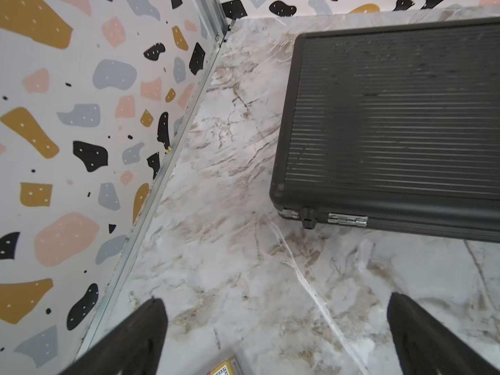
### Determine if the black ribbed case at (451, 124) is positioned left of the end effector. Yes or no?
No

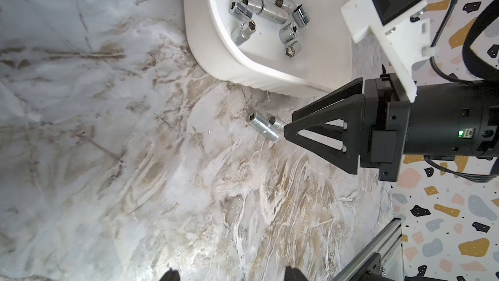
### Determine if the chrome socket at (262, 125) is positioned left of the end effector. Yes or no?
No

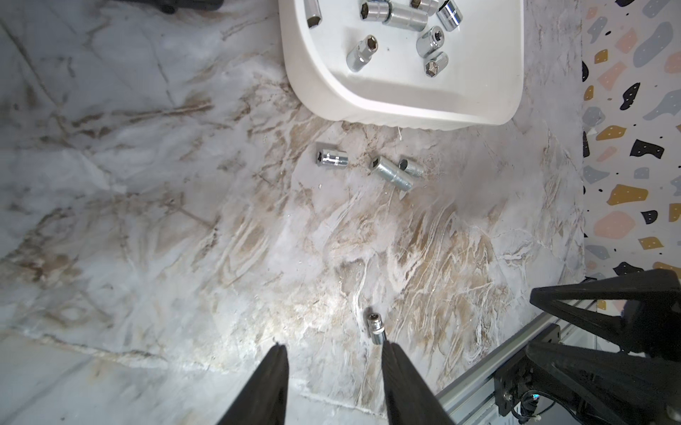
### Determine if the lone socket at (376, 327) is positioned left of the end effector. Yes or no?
No

